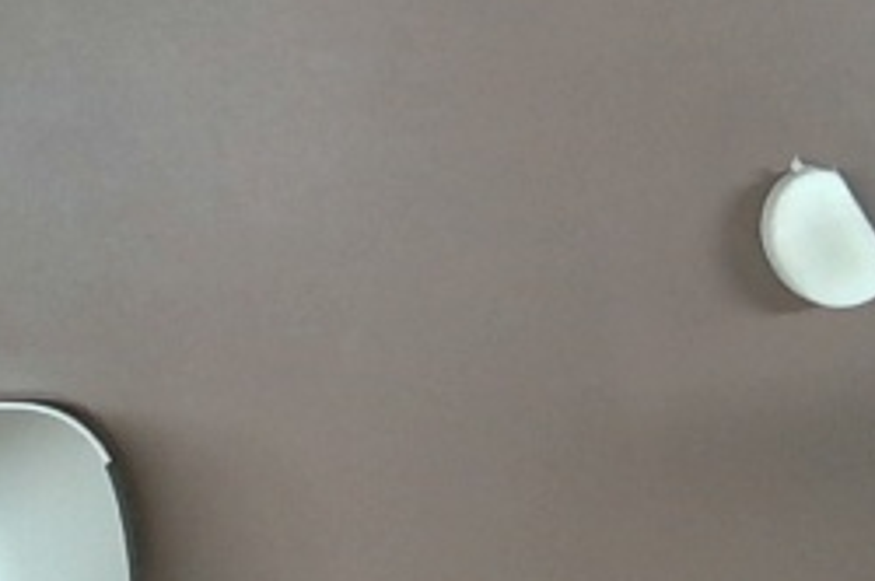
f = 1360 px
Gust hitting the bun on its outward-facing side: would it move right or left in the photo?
left
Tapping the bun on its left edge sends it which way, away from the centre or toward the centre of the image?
away from the centre
